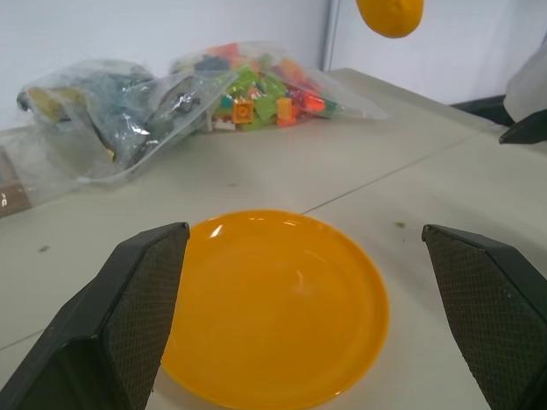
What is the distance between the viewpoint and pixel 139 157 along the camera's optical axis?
43.4 centimetres

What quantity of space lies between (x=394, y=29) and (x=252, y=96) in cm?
33.1

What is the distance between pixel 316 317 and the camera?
11.18 inches

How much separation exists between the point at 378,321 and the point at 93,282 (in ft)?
0.82

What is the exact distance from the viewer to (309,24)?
0.92 metres

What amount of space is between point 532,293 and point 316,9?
3.271 feet

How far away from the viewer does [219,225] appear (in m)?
0.36

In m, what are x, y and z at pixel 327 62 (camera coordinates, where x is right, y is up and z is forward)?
(0.158, 0.416, 1.007)

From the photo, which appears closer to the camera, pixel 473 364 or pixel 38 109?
pixel 473 364

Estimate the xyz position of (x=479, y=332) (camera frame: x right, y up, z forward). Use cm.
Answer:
(4.5, -2.8, 7.4)

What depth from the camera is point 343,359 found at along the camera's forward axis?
9.89 inches

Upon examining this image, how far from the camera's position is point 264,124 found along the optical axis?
570mm

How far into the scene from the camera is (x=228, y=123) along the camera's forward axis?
0.55 metres

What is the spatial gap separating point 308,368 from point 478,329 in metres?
0.20

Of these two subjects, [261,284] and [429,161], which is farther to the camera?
[429,161]

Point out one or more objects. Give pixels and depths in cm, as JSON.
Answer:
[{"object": "plate", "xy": [273, 307], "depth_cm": 29.1}]

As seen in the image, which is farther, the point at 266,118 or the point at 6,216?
the point at 266,118

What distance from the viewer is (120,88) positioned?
1.540 ft
